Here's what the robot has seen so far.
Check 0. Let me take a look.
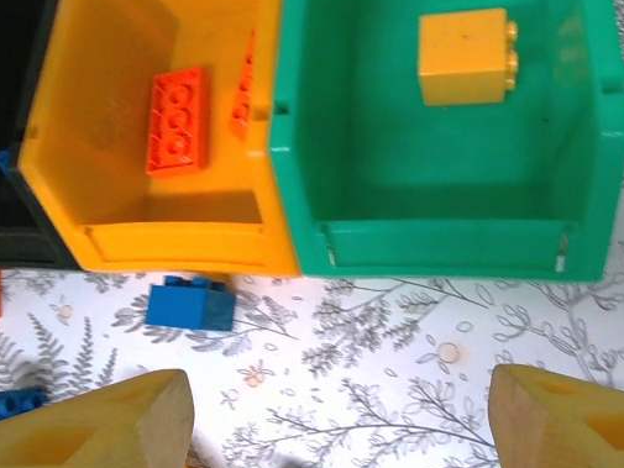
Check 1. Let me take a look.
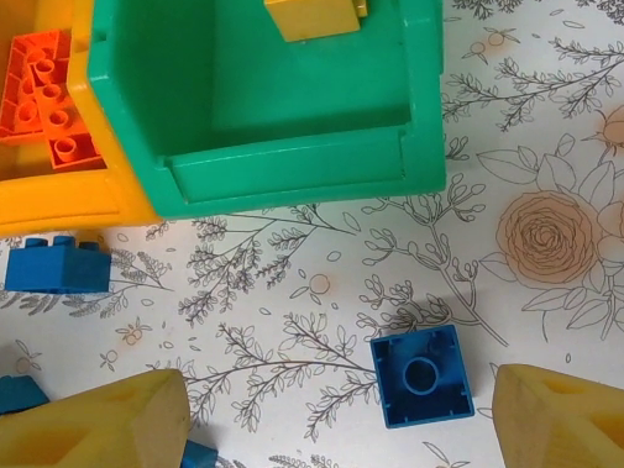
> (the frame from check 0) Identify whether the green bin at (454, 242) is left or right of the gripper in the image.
right
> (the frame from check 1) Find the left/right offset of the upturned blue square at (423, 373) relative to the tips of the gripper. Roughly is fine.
3 cm to the right
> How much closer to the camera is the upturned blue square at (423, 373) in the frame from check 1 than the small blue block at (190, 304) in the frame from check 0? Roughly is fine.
5 cm
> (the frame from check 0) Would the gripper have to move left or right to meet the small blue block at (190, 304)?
left
